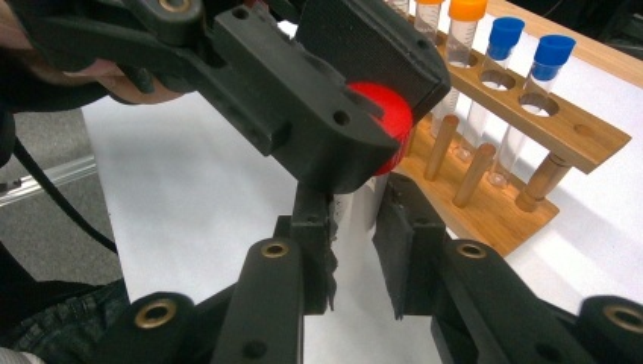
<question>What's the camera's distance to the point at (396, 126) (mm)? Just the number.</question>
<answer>83</answer>
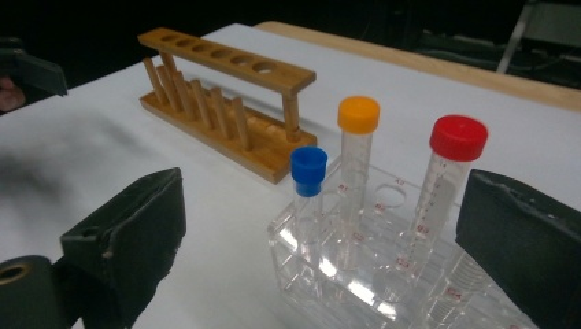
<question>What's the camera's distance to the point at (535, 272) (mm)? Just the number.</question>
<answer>65</answer>
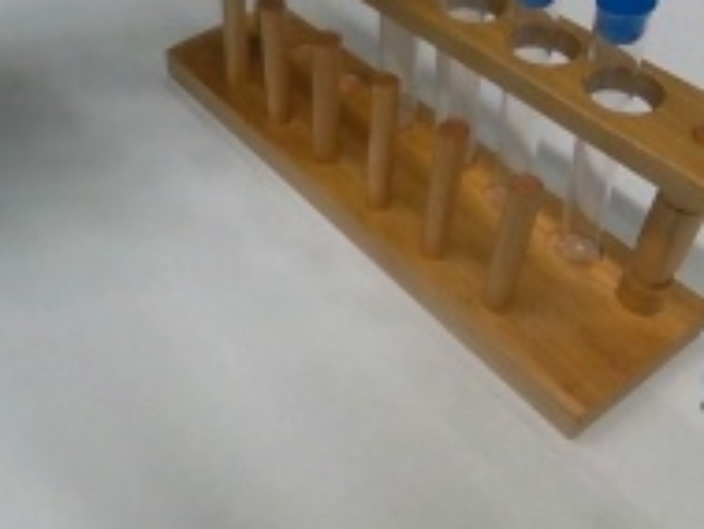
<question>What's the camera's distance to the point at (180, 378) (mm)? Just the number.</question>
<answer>274</answer>
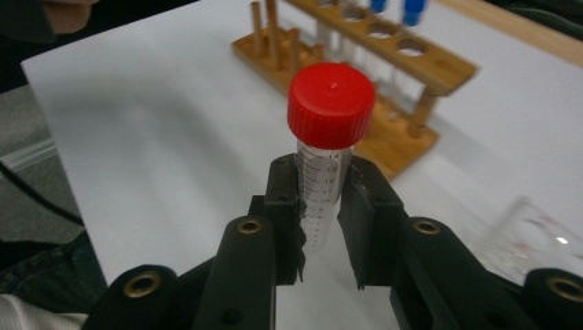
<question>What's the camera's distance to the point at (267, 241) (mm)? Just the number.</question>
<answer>66</answer>
